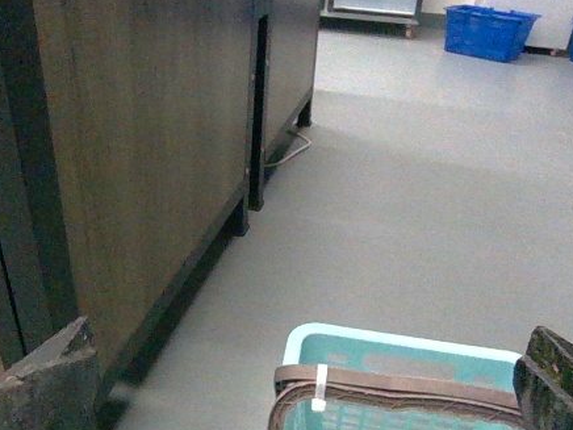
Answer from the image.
depth from camera for the point at (40, 21)
No need to be exact. Use a full sentence. -> The point at (40, 21) is at a depth of 39 centimetres.
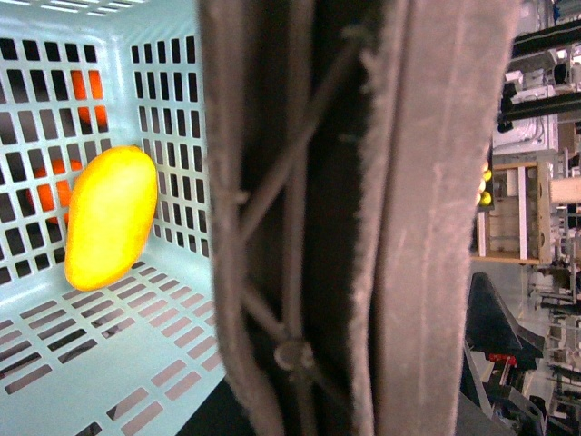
depth from camera for the point at (96, 383)
No need to be exact. Use a full sentence. -> The point at (96, 383) is at a depth of 23 centimetres.
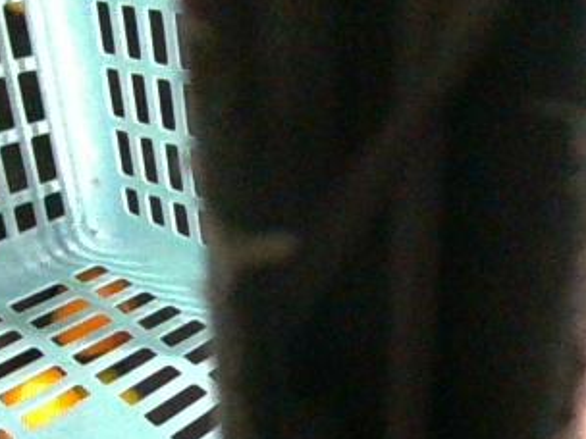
depth from camera for the point at (159, 314)
No need to be exact. Use a full sentence. -> The point at (159, 314) is at a depth of 34 centimetres.
